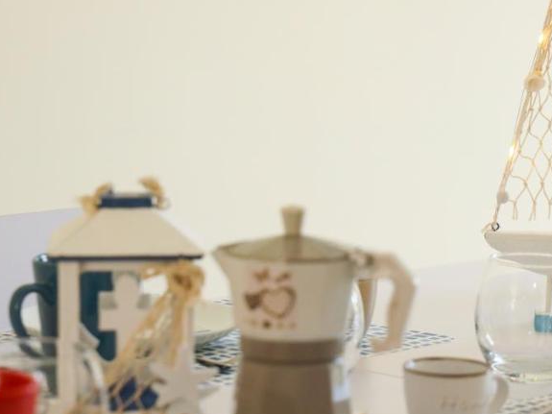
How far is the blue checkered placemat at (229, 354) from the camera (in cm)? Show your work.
Edge pixels: (214, 375), (449, 336)
Physical size ≈ 23.4 cm
Size in the image = sqrt((449 - 214)^2 + (375 - 336)^2) = 238 px
Focal length ≈ 1440 px
Distance from the camera = focal length * physical size / size in the image = 1440 * 23.4 / 238 = 141.6 cm
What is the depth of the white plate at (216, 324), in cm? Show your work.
Edge pixels: (201, 300), (201, 348)
Physical size ≈ 4.9 cm
Size in the image = 348 - 300 = 48 px
Distance from the camera = focal length * physical size / size in the image = 1440 * 4.9 / 48 = 147.0 cm
